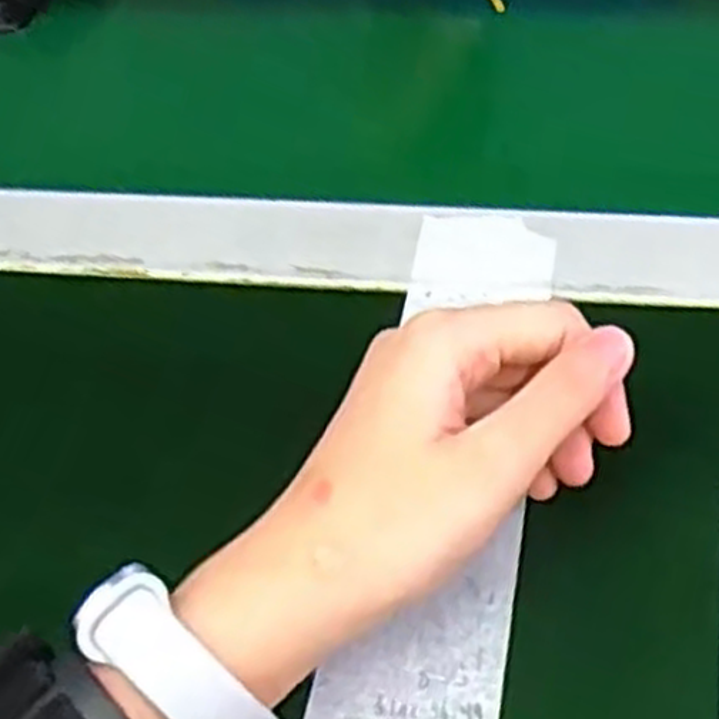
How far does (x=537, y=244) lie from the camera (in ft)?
1.27

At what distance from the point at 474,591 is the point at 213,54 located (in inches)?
19.64

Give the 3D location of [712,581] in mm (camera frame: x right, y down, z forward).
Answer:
(100, 62, 300)

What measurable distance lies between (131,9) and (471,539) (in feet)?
1.64

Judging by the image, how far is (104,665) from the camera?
26.2 centimetres

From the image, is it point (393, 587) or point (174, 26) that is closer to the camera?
point (393, 587)

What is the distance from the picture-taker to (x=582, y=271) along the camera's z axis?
0.38m

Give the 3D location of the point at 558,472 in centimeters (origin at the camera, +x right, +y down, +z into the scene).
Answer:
(5.7, 3.2, 30.6)

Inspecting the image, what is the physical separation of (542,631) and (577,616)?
0.01 m

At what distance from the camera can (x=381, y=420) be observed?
0.28m

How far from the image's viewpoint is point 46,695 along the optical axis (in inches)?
10.22

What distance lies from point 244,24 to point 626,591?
51.1 cm

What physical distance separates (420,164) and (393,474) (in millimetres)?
604

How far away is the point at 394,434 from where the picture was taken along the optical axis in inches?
11.07

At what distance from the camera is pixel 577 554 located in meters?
0.31

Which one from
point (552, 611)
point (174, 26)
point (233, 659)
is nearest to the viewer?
point (233, 659)

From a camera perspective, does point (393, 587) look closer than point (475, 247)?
Yes

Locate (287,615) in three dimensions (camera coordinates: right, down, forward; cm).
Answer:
(-1.7, 6.2, 26.9)

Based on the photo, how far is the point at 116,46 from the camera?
0.68 metres

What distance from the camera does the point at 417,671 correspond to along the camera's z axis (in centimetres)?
30.3

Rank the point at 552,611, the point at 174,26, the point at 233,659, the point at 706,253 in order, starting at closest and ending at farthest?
the point at 233,659 → the point at 552,611 → the point at 706,253 → the point at 174,26

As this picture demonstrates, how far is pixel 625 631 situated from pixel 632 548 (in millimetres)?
25

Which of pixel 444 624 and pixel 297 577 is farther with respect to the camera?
pixel 444 624
